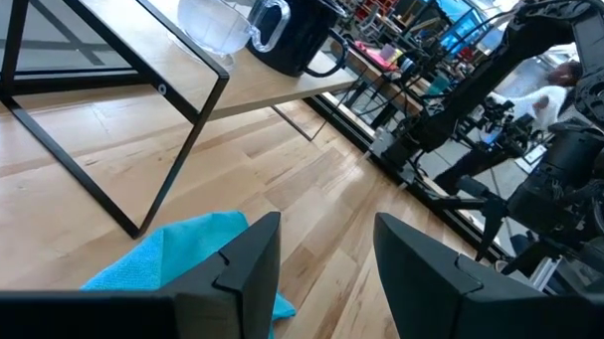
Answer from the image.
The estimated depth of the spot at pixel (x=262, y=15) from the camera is 285 millimetres.
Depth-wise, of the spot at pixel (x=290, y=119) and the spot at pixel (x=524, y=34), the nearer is the spot at pixel (x=524, y=34).
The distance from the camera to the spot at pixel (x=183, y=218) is 341 millimetres.
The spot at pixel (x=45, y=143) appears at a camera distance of 311 millimetres.
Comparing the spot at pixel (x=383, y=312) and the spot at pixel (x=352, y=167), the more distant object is the spot at pixel (x=352, y=167).
